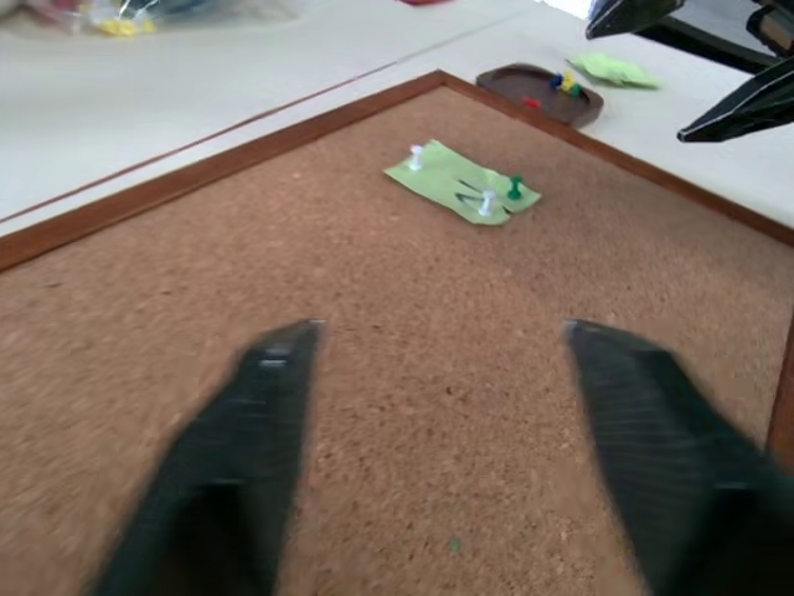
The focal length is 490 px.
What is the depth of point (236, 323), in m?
0.18
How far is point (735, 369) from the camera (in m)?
0.21
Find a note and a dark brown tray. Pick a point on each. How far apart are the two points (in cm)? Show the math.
Note: pixel (462, 183), depth ≈ 27.2 cm
Dark brown tray: pixel (496, 83), depth ≈ 39.1 cm
Difference across the image ≈ 11.8 cm
Depth difference = 39.1 - 27.2 = 11.9 cm
Total distance = √(difference across the image² + depth difference²) = √(11.8² + 11.9²) = 16.8 cm
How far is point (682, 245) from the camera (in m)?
0.27
